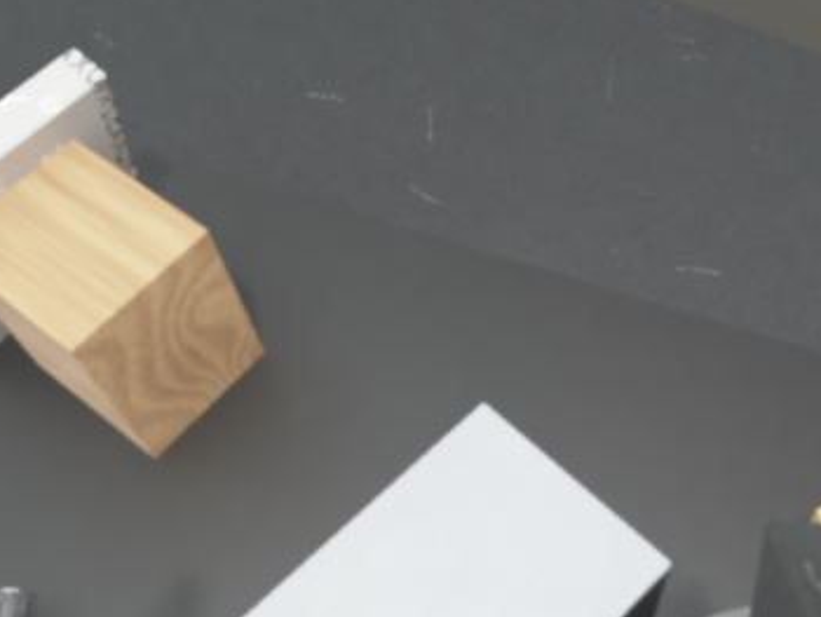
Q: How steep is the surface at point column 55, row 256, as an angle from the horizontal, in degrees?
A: 0°
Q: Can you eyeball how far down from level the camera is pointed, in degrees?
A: 55°
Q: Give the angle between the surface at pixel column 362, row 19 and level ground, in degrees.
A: 0°
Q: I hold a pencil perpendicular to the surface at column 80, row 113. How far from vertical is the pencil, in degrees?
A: 75°
